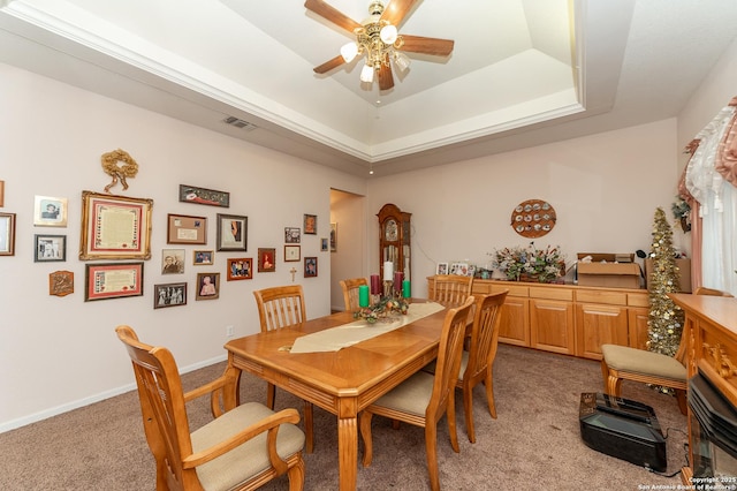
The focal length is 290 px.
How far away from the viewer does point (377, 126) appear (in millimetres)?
4289

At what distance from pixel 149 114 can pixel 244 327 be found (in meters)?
2.55

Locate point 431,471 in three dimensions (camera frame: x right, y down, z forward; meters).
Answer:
(0.32, 1.14, 1.48)

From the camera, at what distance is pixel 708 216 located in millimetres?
2295

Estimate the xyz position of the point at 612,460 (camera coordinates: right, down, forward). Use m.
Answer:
(1.46, 1.29, 1.76)

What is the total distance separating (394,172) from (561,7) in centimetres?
333

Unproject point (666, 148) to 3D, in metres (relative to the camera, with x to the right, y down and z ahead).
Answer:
(3.35, -1.09, 3.30)

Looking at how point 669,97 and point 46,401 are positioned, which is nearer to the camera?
point 46,401

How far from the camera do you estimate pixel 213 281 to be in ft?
11.2

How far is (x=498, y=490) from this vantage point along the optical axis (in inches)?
60.9

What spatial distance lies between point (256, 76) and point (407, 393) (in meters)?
3.16

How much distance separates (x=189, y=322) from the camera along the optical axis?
3227 millimetres

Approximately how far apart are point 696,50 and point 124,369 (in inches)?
210

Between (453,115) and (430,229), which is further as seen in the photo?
(430,229)

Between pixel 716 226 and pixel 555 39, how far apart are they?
1965 millimetres

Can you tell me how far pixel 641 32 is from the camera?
1968 mm

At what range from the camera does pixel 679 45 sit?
207 centimetres

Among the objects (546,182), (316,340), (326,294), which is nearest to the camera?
(316,340)

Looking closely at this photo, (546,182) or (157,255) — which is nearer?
(157,255)

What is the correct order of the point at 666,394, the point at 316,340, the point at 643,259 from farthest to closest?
1. the point at 643,259
2. the point at 666,394
3. the point at 316,340

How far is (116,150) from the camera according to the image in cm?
273

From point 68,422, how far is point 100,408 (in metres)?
0.21

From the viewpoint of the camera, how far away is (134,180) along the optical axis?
9.35ft
